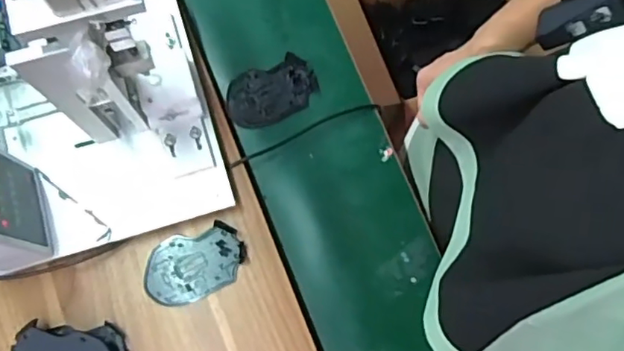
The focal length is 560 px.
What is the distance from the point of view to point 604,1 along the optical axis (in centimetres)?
43.3

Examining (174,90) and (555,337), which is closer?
(555,337)

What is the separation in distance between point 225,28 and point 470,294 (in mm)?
467

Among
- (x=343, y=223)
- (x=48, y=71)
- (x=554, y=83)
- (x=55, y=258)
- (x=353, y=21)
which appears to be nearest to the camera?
(x=554, y=83)

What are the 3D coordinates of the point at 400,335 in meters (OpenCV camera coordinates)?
(0.103, 0.187, 0.641)

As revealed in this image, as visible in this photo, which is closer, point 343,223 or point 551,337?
point 551,337

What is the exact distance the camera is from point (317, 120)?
69.7 cm

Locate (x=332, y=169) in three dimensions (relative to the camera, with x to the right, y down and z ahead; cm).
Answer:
(2.6, -0.7, 69.2)

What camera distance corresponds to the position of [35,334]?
0.584m

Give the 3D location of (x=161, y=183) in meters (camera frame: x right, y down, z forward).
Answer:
(-0.169, 0.010, 0.628)

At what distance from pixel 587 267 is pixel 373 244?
0.322 metres

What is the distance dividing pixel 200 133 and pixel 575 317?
423 millimetres

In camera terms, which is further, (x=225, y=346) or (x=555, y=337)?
(x=225, y=346)

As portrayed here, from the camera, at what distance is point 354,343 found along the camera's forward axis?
630 mm

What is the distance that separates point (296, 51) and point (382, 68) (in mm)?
555

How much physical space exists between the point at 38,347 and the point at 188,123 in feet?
0.950

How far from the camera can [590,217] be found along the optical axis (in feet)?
1.244

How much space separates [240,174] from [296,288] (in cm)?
14.7

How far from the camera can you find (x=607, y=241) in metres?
0.363

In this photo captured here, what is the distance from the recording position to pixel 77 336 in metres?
0.590

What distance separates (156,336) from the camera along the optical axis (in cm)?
61.2

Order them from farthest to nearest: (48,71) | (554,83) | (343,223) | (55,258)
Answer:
1. (343,223)
2. (55,258)
3. (48,71)
4. (554,83)

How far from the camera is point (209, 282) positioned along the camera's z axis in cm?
62.6
